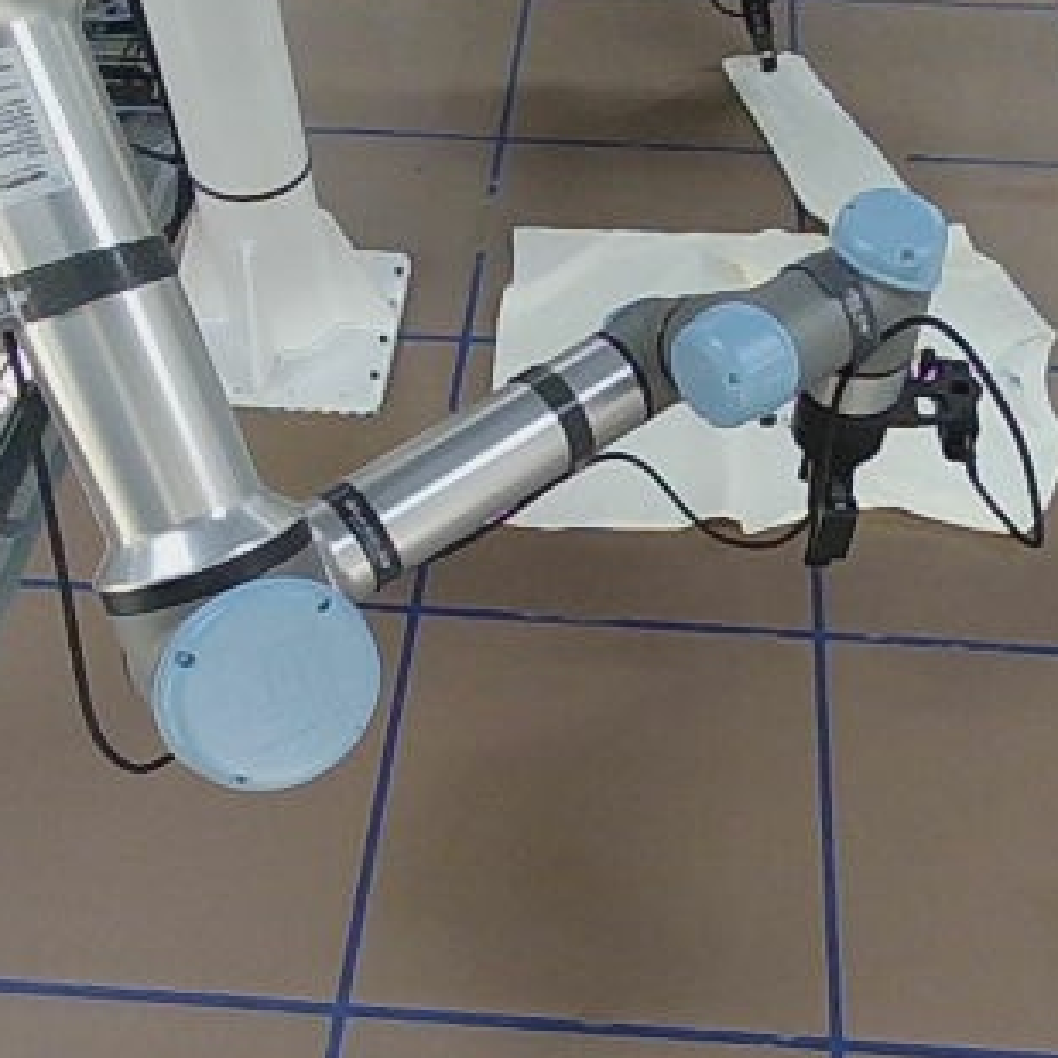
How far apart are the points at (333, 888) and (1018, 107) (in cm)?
144.0
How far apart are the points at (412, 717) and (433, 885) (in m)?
0.174
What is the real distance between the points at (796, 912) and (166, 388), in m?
0.684
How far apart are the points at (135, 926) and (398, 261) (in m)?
0.869
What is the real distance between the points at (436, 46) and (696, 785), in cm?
127.1
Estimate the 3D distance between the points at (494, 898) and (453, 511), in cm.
37.9
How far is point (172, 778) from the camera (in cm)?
114.5
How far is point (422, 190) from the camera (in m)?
1.640
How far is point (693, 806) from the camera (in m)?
1.128
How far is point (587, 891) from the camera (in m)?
1.082
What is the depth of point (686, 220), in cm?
162.2
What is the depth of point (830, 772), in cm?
114.8
